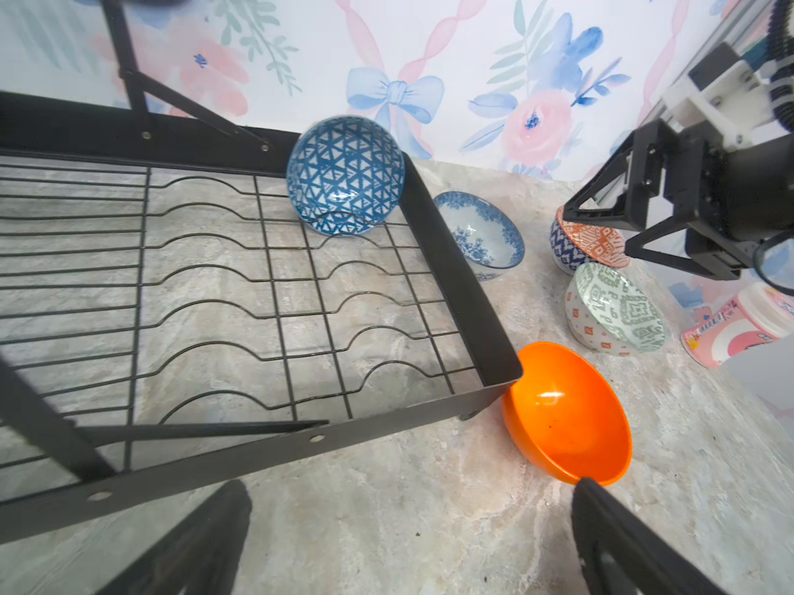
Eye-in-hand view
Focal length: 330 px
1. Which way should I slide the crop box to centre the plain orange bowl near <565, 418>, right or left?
Right
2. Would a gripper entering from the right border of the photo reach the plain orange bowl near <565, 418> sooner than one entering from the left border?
Yes
